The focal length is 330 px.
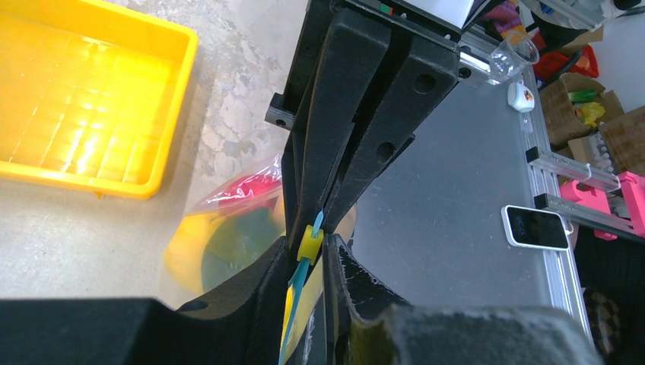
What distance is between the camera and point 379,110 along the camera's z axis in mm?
130

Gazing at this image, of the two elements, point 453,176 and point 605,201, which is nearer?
point 453,176

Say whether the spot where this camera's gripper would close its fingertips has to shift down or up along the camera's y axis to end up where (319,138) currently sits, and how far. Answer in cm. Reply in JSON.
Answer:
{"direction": "up", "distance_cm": 4.4}

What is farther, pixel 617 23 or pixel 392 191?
pixel 617 23

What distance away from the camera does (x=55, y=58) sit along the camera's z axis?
420mm

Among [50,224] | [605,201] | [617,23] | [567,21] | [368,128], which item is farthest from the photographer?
[617,23]

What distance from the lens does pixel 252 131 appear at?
49.1 cm

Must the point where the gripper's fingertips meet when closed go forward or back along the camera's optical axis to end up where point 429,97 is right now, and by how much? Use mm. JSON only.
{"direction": "back", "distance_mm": 24}

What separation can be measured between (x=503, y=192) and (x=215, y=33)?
60.6cm

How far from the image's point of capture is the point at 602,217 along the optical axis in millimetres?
706

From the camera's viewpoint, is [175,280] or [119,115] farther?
[119,115]

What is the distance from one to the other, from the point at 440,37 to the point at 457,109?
2.041 ft

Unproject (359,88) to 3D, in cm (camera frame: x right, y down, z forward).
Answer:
(1.2, -3.7, 12.6)

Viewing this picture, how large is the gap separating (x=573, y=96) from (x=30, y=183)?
289.4cm

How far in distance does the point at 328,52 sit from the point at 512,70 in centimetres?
80.0

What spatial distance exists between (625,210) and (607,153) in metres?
1.593

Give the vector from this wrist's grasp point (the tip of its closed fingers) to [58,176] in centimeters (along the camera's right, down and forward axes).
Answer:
(-25.9, -3.4, 17.2)

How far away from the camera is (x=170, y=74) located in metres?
0.472

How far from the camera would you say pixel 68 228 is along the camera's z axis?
14.08 inches

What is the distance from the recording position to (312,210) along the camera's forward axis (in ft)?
0.484

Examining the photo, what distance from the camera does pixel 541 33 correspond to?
5.187 feet

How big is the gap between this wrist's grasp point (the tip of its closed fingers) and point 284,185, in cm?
5.0

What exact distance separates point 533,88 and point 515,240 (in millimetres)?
465

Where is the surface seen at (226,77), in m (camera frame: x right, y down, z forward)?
(-0.158, -0.168, 0.509)

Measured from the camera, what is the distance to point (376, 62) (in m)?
0.118

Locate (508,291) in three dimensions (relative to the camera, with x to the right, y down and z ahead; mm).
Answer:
(311, 183, 557)

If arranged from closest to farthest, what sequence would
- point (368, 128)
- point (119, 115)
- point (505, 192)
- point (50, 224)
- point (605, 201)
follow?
point (368, 128), point (50, 224), point (119, 115), point (505, 192), point (605, 201)
